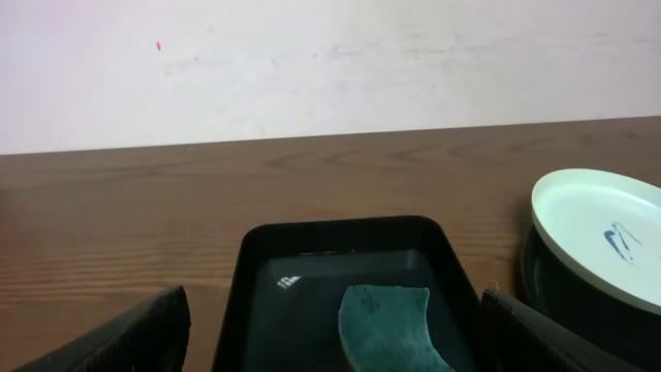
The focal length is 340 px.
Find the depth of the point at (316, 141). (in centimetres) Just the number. 59.3
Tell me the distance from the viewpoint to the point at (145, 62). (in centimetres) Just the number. 52.0
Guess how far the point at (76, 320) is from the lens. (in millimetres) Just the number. 285
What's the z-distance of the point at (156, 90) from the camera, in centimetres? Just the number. 54.2
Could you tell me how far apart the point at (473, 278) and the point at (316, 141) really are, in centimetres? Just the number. 36.3
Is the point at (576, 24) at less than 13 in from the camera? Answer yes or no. No
